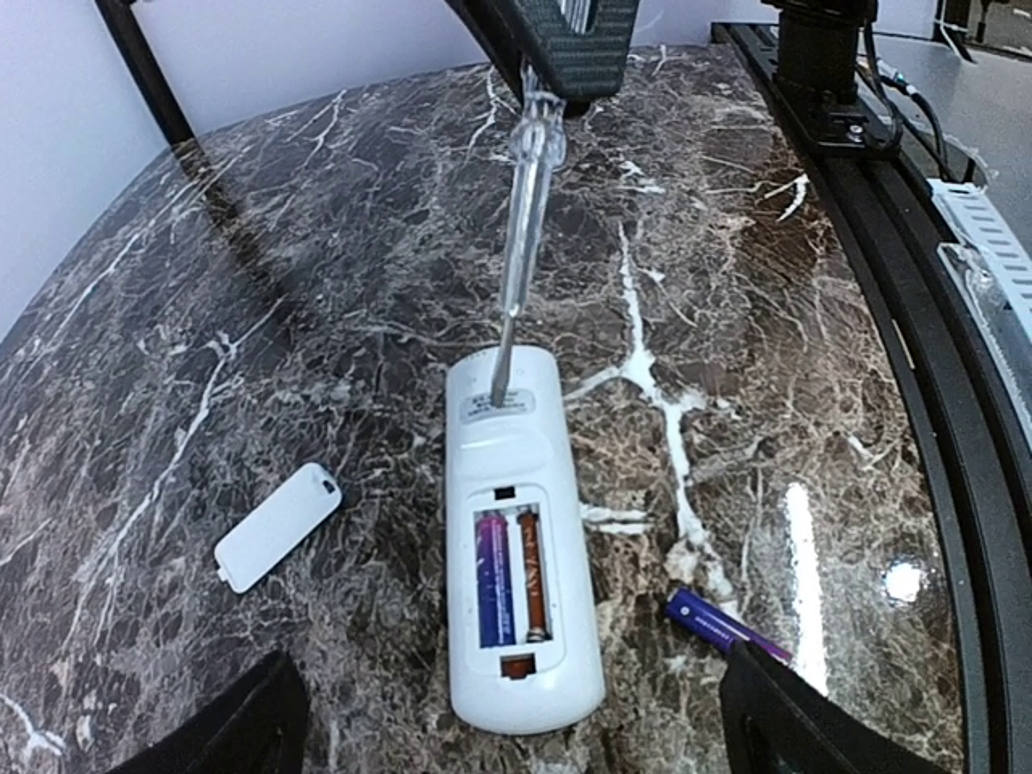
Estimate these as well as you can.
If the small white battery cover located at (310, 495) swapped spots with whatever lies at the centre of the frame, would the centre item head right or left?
Left

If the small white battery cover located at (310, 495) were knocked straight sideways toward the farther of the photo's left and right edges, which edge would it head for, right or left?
Right

